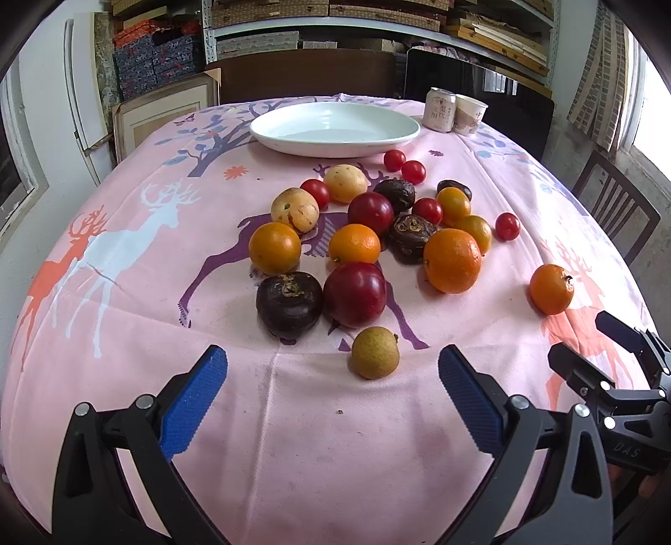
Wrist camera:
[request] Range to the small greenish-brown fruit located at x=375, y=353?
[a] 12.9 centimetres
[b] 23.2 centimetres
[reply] [a] 12.9 centimetres
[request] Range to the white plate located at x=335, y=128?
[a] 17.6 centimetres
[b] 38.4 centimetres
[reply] [b] 38.4 centimetres
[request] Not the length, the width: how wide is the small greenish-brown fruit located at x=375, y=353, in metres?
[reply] 0.026 metres
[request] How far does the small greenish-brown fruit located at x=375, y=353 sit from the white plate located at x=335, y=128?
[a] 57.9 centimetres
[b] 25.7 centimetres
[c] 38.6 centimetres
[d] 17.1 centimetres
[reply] [c] 38.6 centimetres
